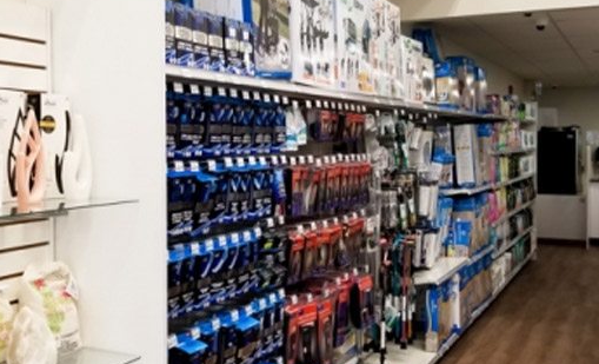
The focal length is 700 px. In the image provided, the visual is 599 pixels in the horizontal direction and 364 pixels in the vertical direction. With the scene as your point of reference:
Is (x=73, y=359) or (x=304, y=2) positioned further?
(x=304, y=2)

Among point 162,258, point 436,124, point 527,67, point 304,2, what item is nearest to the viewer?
point 162,258

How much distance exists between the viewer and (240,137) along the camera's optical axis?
2738 millimetres

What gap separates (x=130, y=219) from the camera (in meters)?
2.20

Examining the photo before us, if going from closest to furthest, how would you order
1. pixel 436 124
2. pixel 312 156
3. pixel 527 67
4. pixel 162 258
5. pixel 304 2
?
pixel 162 258 < pixel 304 2 < pixel 312 156 < pixel 436 124 < pixel 527 67

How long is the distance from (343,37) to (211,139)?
4.39 feet

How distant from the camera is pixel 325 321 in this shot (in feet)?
11.2

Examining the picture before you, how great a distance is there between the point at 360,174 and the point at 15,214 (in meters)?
2.41

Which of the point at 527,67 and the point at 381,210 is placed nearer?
the point at 381,210

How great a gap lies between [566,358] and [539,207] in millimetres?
7372

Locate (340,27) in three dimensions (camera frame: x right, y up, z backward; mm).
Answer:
(214, 800, -3592)

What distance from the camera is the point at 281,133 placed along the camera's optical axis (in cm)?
308

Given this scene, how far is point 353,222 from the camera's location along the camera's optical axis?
3.81 m

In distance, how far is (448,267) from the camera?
552 centimetres

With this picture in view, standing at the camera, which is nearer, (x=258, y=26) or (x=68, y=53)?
(x=68, y=53)

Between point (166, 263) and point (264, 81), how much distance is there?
0.93 metres

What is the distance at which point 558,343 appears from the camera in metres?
6.07

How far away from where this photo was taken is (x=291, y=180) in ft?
10.5

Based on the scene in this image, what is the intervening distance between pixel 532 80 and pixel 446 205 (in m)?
7.83

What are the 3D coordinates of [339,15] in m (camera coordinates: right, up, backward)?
(0.21, 0.86, -3.58)

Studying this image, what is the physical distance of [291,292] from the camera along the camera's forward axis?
3363 mm

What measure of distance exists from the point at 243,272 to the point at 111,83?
0.93 meters

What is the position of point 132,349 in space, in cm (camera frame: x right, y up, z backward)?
(-53, -53, -221)
